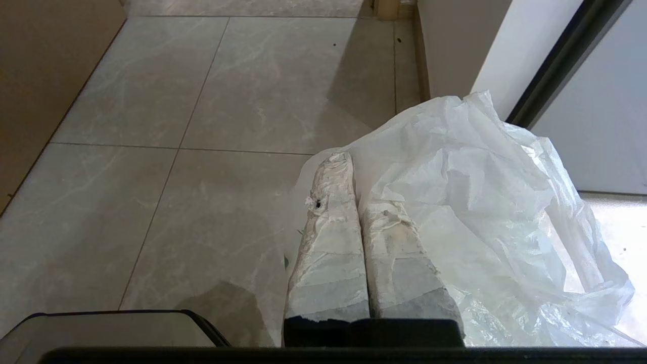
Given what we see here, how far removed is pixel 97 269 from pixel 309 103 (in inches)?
27.44

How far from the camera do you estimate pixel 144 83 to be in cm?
106.7

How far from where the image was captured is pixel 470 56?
0.606 m

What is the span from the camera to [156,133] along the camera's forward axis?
3.143 feet

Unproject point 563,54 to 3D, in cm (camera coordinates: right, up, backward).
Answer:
(37.4, 20.2, -50.2)

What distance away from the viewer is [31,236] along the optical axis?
0.810m

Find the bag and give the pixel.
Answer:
(470, 212)

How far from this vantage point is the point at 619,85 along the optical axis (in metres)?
0.506

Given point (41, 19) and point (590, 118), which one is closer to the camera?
point (590, 118)

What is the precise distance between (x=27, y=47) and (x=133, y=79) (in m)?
0.263

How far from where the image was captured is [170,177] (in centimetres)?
87.8

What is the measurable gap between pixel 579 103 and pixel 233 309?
0.765 meters

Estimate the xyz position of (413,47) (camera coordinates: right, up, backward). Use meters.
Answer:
(0.303, 0.460, -1.090)

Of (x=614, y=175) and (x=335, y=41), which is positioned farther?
(x=335, y=41)

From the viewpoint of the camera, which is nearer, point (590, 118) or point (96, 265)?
point (590, 118)

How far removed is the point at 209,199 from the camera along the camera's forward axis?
839mm

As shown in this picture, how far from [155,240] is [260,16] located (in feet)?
2.931

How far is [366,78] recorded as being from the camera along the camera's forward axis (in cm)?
102.7
